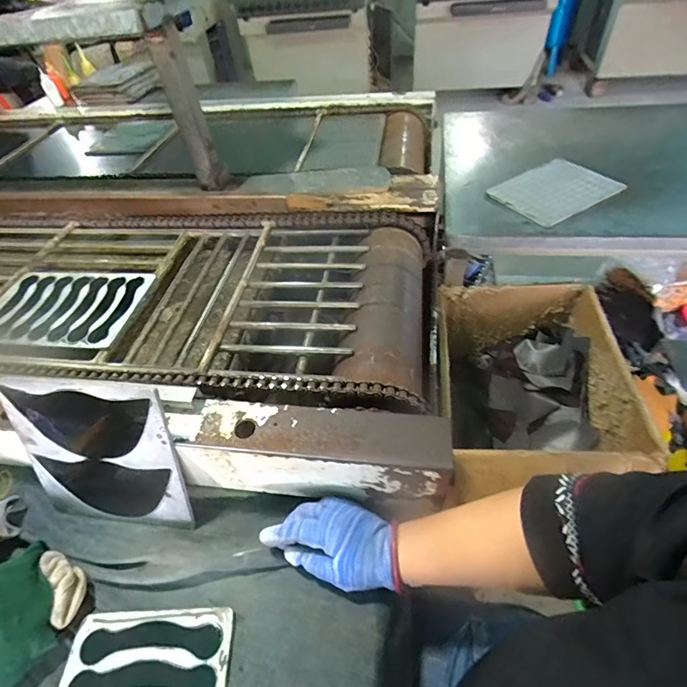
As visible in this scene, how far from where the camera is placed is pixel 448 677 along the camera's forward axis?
0.449 m

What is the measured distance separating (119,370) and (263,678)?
39.4 centimetres

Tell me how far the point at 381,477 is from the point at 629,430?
1.446 feet

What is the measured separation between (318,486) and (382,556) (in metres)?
0.105

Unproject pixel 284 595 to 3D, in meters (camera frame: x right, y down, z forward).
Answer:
(-0.065, 0.276, 0.440)

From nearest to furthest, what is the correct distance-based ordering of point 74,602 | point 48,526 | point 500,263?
1. point 74,602
2. point 48,526
3. point 500,263

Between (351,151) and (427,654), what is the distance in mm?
997

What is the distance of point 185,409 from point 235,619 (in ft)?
0.754

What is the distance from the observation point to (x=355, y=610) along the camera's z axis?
0.425 m

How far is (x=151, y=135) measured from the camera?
3.624 feet

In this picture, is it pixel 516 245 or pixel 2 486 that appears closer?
pixel 2 486

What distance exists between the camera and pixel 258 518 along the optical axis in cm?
49.8

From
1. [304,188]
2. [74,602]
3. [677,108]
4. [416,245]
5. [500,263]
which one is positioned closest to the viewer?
[74,602]

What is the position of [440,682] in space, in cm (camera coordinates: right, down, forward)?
(11.0, 38.3, 45.5)

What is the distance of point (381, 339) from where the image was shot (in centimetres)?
54.1

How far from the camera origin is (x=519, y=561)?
1.162 feet

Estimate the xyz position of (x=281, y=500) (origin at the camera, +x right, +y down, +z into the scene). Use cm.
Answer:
(-7.8, 19.9, 50.9)

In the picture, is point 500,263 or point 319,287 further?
point 500,263

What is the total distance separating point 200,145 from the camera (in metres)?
0.764

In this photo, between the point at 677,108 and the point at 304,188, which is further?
the point at 677,108

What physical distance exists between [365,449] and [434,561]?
0.419 feet

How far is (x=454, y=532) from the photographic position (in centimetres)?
39.6

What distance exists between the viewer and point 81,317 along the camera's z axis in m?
0.620
